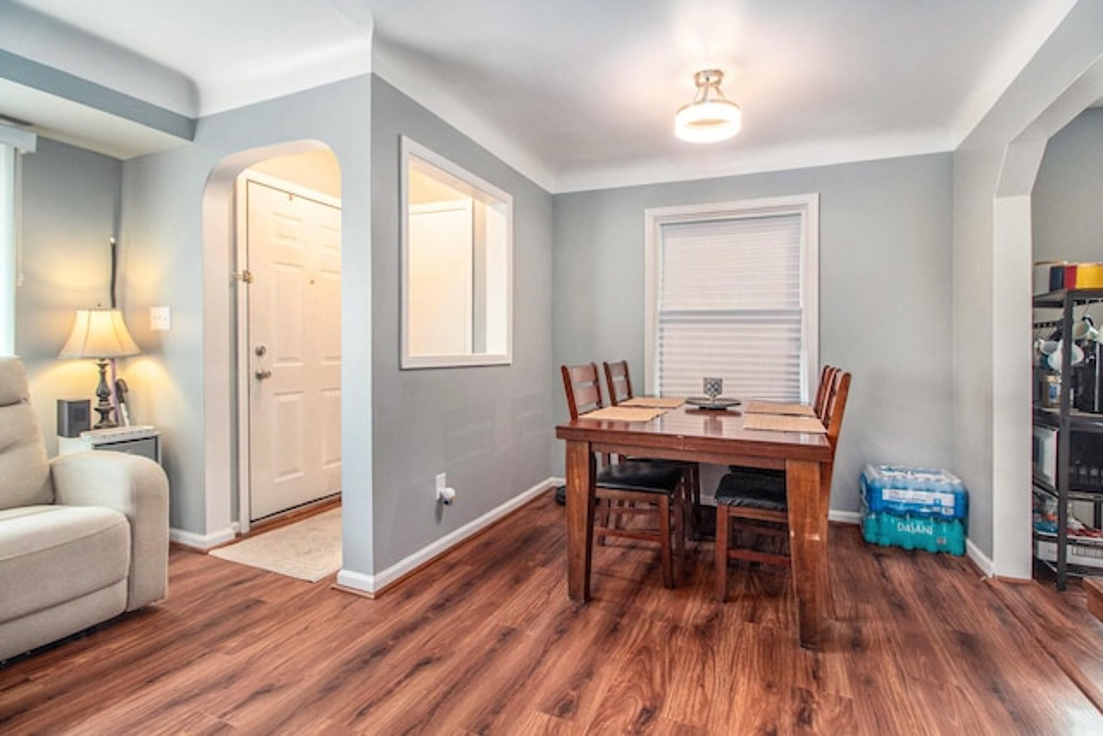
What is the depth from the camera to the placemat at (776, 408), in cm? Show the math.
Edges: (744, 406), (813, 410)
Actual size across the line of sight ≈ 35.5 cm
Size in the image = √((813 - 744)² + (410 - 406)²) = 69 px
Focal length ≈ 550 px
Distance from the camera = focal length × actual size / size in the image = 550 × 35.5 / 69 = 283.0 cm
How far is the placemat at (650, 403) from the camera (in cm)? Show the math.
Edges: (616, 403), (683, 404)
Actual size across the line of sight ≈ 37.8 cm
Size in the image = √((683 - 616)² + (404 - 403)²) = 67 px
Distance from the camera = focal length × actual size / size in the image = 550 × 37.8 / 67 = 310.3 cm
